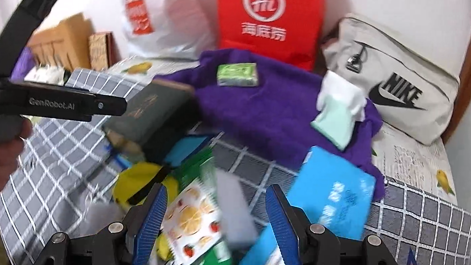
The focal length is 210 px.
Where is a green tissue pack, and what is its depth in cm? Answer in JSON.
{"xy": [237, 75], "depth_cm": 37.5}
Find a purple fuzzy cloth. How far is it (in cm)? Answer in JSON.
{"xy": [262, 108], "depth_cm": 33.6}
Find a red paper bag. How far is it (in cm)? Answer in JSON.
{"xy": [268, 4], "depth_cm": 34.0}
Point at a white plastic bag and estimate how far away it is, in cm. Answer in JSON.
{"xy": [158, 1], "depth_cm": 35.4}
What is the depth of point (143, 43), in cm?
46.2
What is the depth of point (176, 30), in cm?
41.5
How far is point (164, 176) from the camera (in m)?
0.23
